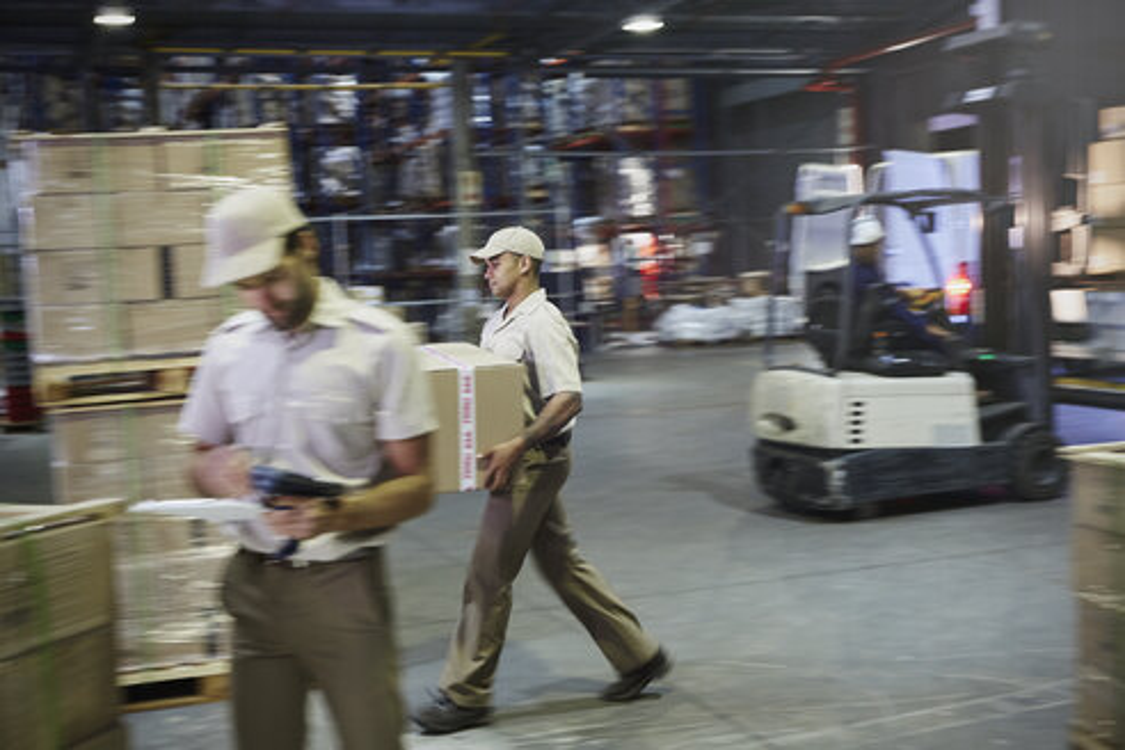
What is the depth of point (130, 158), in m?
5.062
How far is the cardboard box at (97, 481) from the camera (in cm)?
497.7
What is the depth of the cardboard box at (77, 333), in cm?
501.6
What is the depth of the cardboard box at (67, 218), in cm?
499.2
